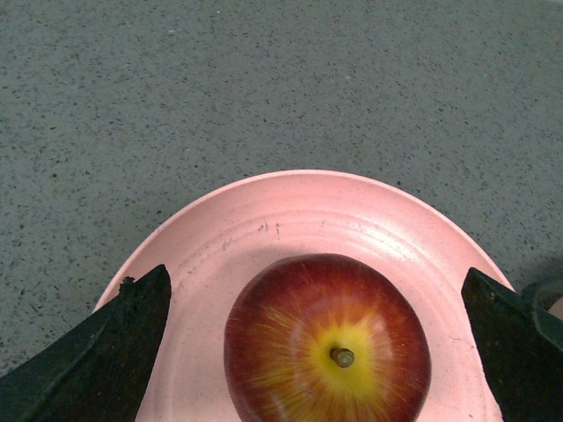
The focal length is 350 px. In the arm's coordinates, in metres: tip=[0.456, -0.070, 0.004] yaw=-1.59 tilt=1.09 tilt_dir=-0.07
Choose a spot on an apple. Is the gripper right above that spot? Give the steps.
Apple: pixel (325, 340)
Where the gripper would land: (303, 302)
Offset right in the picture ≈ 0.007 m
Offset up in the picture ≈ -0.012 m
Picture right, in the arm's axes = (cos(yaw), sin(yaw)) = (cos(-1.59), sin(-1.59)) = (-0.019, -1.000)
Picture up, in the arm's axes = (-sin(yaw), cos(yaw)) = (1.000, -0.019)
Move = offset right × picture right + offset up × picture up = 0.007 × (-0.019, -1.000) + (-0.012) × (1.000, -0.019) = (-0.012, -0.007) m
Target = tip + move = (0.456, -0.070) + (-0.012, -0.007) = (0.444, -0.077) m
Distance to move = √((-0.012)² + (-0.007)²) = 0.014 m
Lined up (within 0.02 m)? 0.014 < 0.02, so yes
